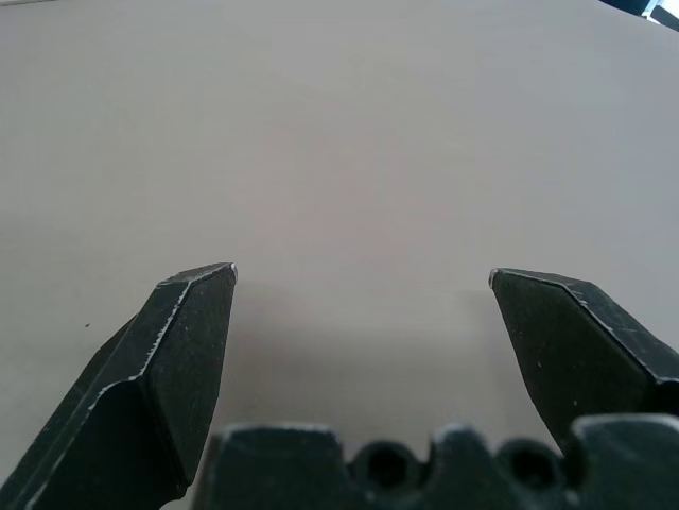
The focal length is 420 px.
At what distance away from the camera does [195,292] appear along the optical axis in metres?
0.074

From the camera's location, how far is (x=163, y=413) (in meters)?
0.061

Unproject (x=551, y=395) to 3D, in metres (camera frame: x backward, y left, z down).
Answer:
(-0.077, -0.040, 0.026)

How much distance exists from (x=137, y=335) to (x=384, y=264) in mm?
69

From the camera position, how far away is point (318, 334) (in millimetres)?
95

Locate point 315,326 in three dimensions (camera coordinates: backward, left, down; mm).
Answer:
(-97, 4, 17)

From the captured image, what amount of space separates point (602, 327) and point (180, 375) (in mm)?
67

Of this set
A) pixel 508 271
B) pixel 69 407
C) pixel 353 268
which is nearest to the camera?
pixel 69 407

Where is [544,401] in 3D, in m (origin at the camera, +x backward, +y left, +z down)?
(-0.078, -0.040, 0.028)

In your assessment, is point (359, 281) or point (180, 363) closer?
point (180, 363)

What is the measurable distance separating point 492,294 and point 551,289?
2.7cm

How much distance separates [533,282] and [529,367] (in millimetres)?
17

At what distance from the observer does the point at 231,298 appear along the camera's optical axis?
0.094m

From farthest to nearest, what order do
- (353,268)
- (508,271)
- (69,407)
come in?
(353,268) > (508,271) > (69,407)

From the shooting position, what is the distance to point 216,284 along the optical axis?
3.23 inches

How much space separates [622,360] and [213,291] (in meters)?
0.069

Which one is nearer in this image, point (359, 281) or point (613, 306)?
point (613, 306)

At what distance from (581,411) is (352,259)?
0.065 m

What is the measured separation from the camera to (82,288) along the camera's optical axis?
10.4 cm

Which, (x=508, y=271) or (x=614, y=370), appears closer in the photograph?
(x=614, y=370)

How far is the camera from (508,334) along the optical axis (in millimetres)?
93

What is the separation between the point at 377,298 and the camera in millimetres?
105

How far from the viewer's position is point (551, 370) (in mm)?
77
